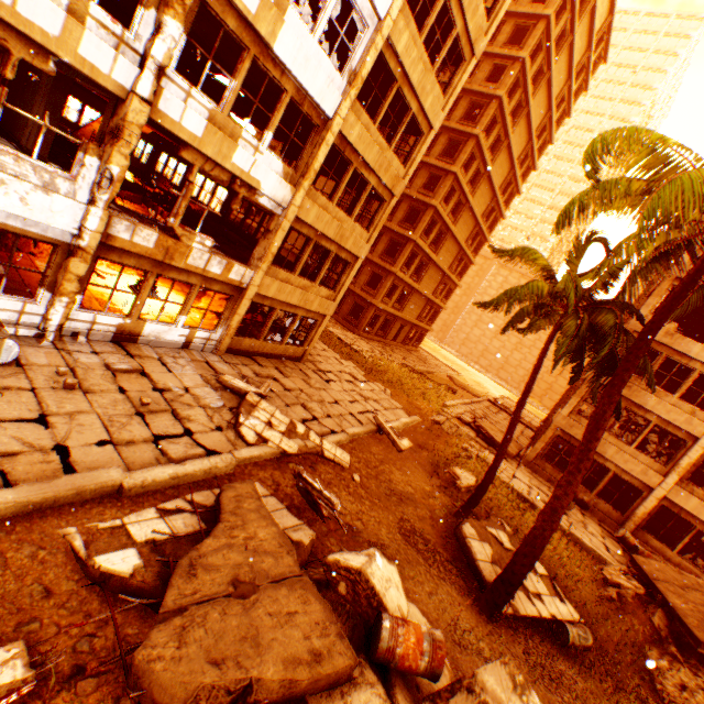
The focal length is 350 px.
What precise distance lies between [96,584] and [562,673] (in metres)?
9.37

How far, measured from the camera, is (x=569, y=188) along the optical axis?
222 ft

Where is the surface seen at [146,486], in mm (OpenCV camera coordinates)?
(-3618, 2376, 6207)

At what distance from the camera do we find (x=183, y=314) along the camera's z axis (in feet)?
36.4

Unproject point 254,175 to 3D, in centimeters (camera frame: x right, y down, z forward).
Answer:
(-280, -508, 1012)

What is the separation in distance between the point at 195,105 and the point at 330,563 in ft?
32.8

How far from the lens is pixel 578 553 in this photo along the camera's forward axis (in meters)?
12.1

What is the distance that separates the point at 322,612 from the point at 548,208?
3219 inches

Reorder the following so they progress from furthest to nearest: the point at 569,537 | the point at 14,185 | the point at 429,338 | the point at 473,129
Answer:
the point at 429,338
the point at 473,129
the point at 569,537
the point at 14,185

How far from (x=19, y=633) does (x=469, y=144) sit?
3353 centimetres

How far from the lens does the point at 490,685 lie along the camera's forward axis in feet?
14.0

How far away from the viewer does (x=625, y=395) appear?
56.9 feet

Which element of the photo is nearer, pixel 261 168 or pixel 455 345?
pixel 261 168

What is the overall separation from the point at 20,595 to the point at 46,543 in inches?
28.2

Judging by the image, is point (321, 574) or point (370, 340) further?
point (370, 340)

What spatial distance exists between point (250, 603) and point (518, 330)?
10.5m

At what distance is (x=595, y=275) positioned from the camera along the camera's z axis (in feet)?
34.4

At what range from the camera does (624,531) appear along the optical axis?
15539 mm

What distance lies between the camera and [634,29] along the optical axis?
64.5 metres

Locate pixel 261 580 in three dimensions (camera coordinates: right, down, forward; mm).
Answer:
(-1194, 3004, 4633)

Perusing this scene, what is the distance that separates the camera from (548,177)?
69625 mm

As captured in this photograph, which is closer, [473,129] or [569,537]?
[569,537]

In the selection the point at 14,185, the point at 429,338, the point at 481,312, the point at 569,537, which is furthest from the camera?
the point at 481,312
